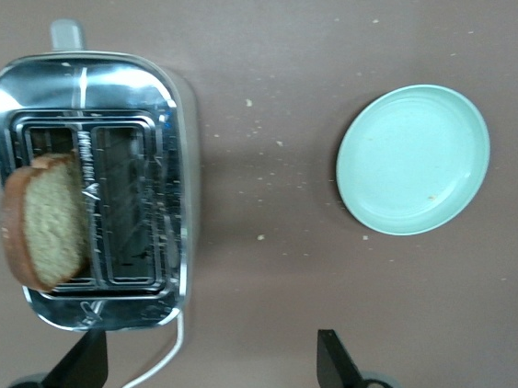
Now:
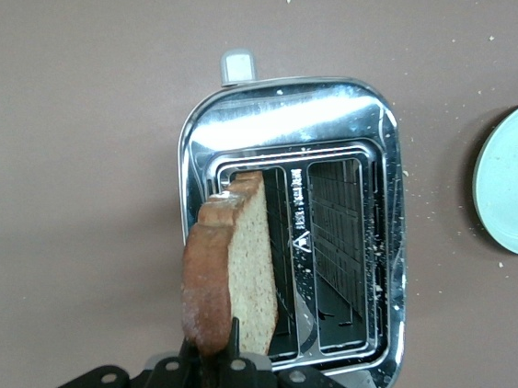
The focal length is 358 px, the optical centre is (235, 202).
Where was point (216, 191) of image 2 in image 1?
[17, 142]
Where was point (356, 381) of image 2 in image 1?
[142, 307]
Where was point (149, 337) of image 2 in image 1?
hidden
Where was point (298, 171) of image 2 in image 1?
[85, 133]
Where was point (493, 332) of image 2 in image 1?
[353, 295]
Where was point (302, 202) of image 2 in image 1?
[90, 159]
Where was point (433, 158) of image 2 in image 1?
[308, 133]
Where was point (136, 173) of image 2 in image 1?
hidden
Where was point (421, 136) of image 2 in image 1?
[298, 110]
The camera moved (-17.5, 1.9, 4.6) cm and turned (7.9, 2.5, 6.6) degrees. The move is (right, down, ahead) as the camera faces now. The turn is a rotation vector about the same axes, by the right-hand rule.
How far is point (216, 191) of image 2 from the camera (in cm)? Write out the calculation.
Same point in image 1: (17, 142)
Lens distortion: small
Without the rotation = (17, 142) rotated by (-7.9, -2.5, -6.6) degrees = (-6, 218)
Parallax in x = -6 - 216 = -222 px
Pixels from centre = -6 - 235 = -241 px
Depth = (focal length * move right - pixels from centre * move ahead) / parallax = (358 * (-17.5) - (-241) * 4.6) / (-222) = (-6265 - (-1108.6)) / (-222) = -5156.4 / (-222) = 23.2 cm
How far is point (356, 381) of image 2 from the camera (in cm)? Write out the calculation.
Same point in image 1: (142, 307)
Lens distortion: small
Without the rotation = (142, 307) rotated by (-7.9, -2.5, -6.6) degrees = (136, 377)
Parallax in x = 136 - 356 = -220 px
Pixels from centre = 136 - 235 = -99 px
Depth = (focal length * move right - pixels from centre * move ahead) / parallax = (358 * (-17.5) - (-99) * 4.6) / (-220) = (-6265 - (-455.4)) / (-220) = -5809.6 / (-220) = 26.4 cm
